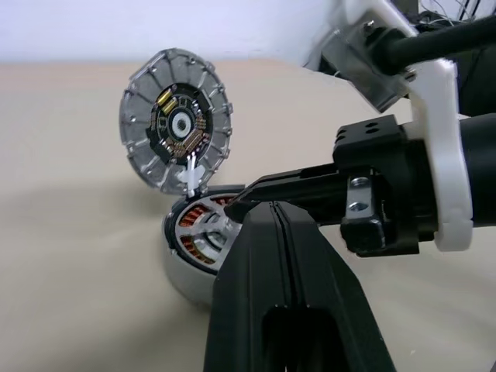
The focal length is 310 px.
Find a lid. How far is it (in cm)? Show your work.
Position in the image: (176, 108)
Opposite edges: (167, 193), (183, 50)
Apparent size = sqrt((183 - 167)**2 + (193 - 50)**2) = 144 px
Real size ~ 9.1 cm
Depth = focal length * real size / apparent size = 310 * 9.1 / 144 = 19.6 cm
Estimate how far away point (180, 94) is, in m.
0.200
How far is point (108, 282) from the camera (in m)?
0.178
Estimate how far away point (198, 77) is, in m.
0.204
